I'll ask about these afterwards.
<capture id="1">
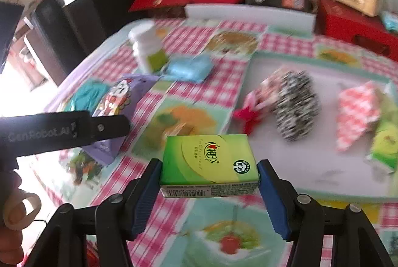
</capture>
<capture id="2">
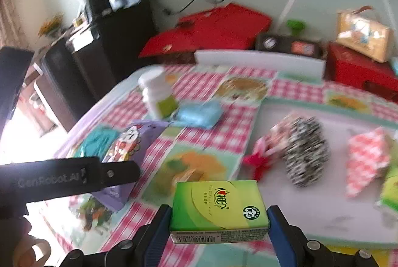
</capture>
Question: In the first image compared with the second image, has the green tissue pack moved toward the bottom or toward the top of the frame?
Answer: Toward the top

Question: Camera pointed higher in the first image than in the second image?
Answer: No

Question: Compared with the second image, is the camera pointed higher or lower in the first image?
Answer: Lower

